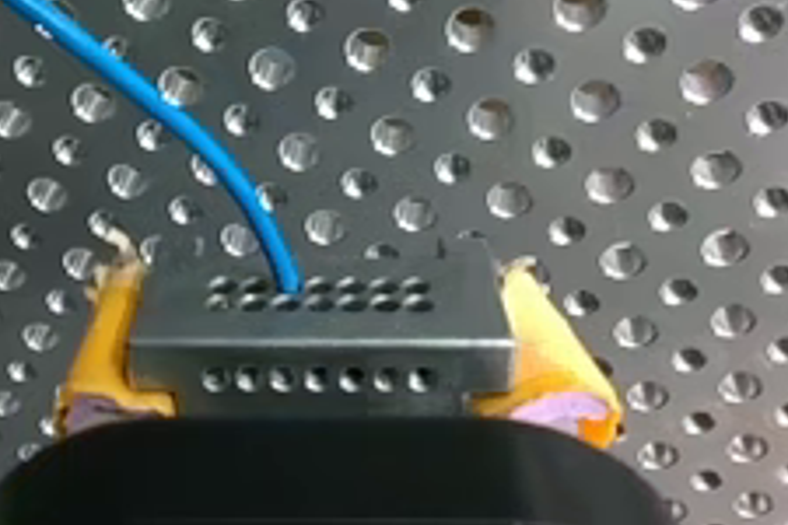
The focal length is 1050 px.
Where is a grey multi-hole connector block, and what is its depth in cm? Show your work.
Position in the image: (386, 341)
Endpoints: (130, 346), (504, 328)
Apparent size = sqrt((504 - 130)**2 + (346 - 328)**2) = 374 px
Real size ~ 4.0 cm
Depth = focal length * real size / apparent size = 1050 * 4.0 / 374 = 11.2 cm
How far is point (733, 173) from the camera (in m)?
0.211
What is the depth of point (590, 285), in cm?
22.9
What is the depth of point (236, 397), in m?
0.114
